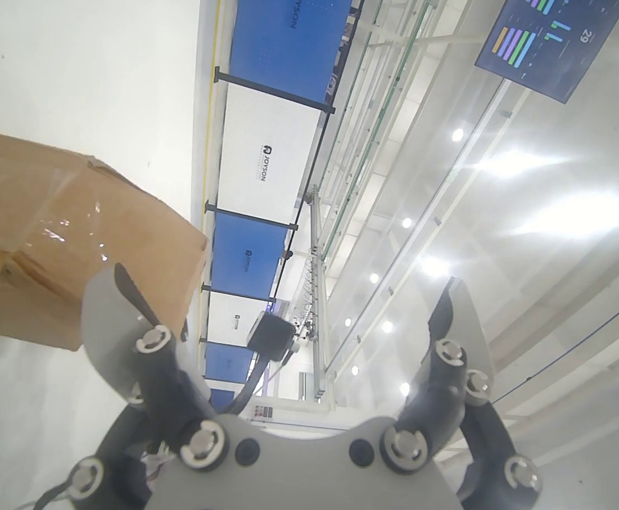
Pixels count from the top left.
### which one is more distant the spot at pixel 340,383 or the spot at pixel 320,72
the spot at pixel 340,383

### At what distance from the camera does the spot at pixel 578,277 appear?
3.4m

### how far away is the spot at pixel 288,25 from the spot at pixel 302,295
5.1m

